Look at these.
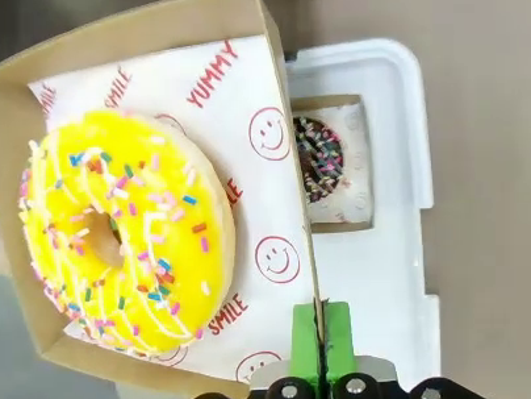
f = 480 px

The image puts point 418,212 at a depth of 48 centimetres.
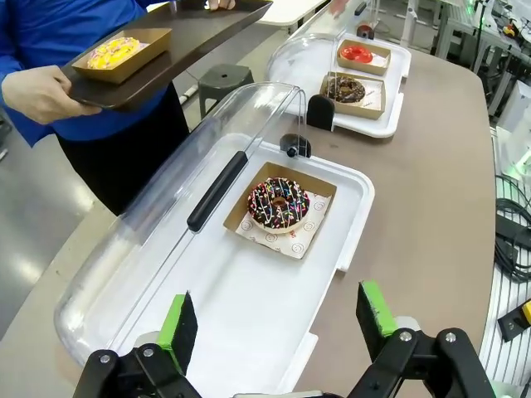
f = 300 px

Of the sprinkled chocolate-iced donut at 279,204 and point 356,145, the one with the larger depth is point 356,145.
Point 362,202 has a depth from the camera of 46 centimetres.
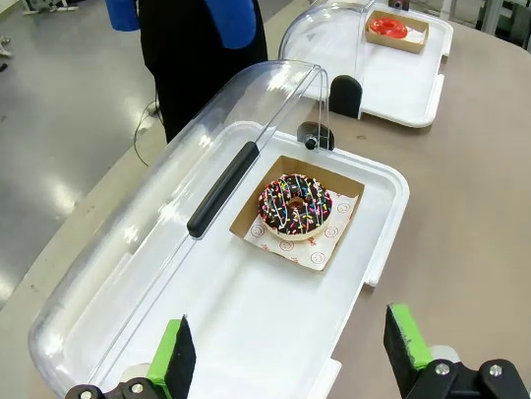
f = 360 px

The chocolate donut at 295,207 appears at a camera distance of 44 centimetres.
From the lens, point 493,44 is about 74 centimetres away.
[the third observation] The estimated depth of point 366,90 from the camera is 62 centimetres.
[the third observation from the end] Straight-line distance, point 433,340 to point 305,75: 33 centimetres.
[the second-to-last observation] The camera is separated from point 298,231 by 45 centimetres.
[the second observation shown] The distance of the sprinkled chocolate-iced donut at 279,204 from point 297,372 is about 24 centimetres.
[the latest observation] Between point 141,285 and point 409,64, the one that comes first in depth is point 141,285.
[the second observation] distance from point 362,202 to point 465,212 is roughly 21 centimetres
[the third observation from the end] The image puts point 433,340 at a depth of 50 centimetres.
